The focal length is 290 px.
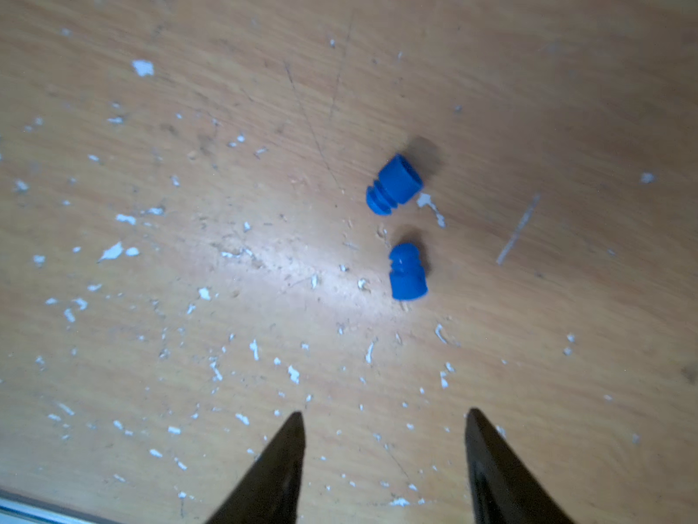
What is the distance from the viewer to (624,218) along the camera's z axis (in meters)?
0.106

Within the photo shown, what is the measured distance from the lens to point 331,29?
0.102 metres

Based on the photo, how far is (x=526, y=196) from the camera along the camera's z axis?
0.110 meters

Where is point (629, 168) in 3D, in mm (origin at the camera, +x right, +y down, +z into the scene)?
(105, -33, 99)

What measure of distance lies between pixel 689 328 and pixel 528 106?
0.122m

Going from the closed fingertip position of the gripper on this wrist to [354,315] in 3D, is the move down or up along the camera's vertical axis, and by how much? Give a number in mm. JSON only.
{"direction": "up", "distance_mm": 25}

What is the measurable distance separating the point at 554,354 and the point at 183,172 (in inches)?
7.32

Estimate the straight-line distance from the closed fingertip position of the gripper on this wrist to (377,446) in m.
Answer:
0.099

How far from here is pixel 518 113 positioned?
100 millimetres

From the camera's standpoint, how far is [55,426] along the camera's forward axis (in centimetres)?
21.5

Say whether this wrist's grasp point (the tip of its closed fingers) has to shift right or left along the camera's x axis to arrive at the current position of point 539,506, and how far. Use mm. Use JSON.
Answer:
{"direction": "right", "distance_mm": 28}

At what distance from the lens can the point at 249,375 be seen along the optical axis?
0.559 feet

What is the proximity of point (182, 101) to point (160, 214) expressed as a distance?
0.047m

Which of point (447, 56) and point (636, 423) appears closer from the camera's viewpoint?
point (447, 56)

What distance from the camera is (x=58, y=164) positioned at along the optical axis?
140 millimetres

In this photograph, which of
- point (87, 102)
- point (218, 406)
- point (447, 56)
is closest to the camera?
point (447, 56)

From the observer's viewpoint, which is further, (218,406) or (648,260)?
(218,406)

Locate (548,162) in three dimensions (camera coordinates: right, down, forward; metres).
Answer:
(0.076, -0.035, 0.104)

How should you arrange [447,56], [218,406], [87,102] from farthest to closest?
[218,406] → [87,102] → [447,56]

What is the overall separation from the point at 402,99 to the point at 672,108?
94mm

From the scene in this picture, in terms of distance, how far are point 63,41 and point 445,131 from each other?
145 millimetres

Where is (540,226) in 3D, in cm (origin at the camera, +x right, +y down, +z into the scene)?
(7.9, -1.3, 11.3)

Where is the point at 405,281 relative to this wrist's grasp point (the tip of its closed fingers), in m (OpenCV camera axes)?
(0.013, -0.043, 0.023)

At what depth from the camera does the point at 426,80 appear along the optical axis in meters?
0.102

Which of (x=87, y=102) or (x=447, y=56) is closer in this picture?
(x=447, y=56)

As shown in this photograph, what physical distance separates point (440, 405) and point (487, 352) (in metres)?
0.040

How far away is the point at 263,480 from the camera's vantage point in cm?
6.9
